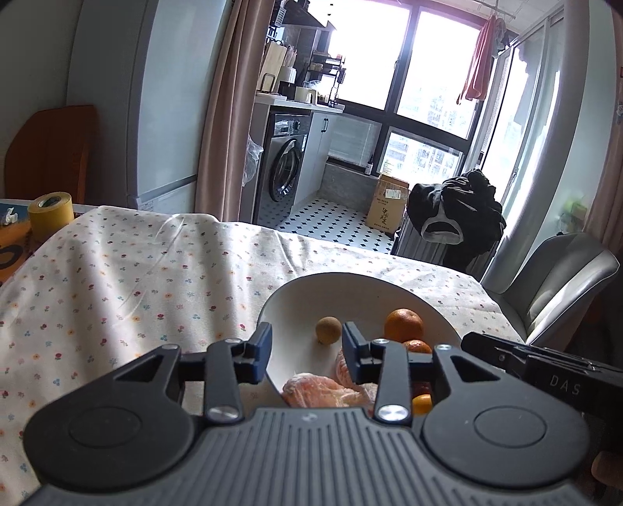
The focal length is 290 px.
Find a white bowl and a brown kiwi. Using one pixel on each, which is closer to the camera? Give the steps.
White bowl: pixel (307, 296), depth ≈ 29.6 cm
Brown kiwi: pixel (328, 330), depth ≈ 26.9 cm
Compare the depths: 26.9 < 29.6
Answer: brown kiwi
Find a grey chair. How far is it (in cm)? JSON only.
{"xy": [553, 280], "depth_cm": 82.8}
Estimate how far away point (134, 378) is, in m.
0.073
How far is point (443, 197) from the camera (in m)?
1.088
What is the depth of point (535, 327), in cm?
74.2
